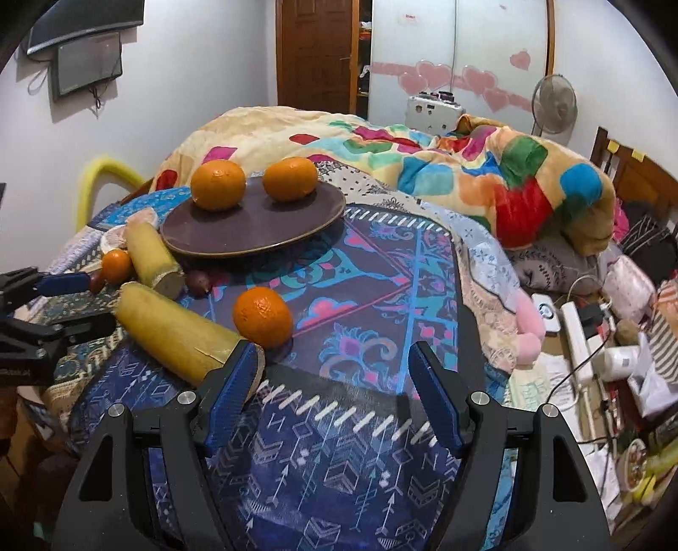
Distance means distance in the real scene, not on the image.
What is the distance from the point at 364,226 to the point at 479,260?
280mm

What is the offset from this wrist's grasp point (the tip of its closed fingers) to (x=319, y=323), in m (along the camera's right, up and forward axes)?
(-0.009, 0.009, 0.039)

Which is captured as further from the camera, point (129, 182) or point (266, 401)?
point (129, 182)

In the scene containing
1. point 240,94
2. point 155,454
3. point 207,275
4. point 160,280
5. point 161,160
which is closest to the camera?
point 155,454

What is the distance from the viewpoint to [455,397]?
0.07 m

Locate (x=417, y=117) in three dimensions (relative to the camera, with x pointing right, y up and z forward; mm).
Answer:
(536, 1022, 1346)

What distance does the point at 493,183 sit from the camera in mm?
448

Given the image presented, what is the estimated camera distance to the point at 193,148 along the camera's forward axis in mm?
630

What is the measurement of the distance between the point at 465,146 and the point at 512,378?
0.82m

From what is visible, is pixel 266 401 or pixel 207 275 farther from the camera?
pixel 207 275

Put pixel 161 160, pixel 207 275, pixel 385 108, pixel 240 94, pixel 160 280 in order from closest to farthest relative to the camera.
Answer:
pixel 160 280
pixel 207 275
pixel 161 160
pixel 385 108
pixel 240 94

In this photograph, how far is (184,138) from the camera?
136.0cm

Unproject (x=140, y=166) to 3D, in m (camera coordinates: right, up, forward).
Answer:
(-1.077, 0.646, 1.084)

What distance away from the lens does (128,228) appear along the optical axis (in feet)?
0.76

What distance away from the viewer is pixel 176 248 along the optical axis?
0.19 m

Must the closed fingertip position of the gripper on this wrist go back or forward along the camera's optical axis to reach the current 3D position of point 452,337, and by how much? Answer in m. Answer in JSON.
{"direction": "forward", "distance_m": 0.026}

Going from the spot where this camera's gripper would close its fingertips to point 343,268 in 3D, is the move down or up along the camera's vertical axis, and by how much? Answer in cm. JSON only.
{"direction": "up", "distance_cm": 4.7}

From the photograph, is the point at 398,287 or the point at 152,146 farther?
the point at 152,146

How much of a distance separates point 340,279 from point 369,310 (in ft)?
0.12

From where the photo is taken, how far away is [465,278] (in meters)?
0.21

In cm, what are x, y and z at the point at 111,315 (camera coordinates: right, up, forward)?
(-14.7, -2.3, 12.8)

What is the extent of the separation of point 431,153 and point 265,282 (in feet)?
1.81

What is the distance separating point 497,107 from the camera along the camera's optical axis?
1.32 meters

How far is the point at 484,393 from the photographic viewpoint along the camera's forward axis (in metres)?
0.07

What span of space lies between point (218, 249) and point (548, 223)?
1.787 ft

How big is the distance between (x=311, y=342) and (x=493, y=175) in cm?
55.0

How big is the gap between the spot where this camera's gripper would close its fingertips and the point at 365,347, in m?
0.03
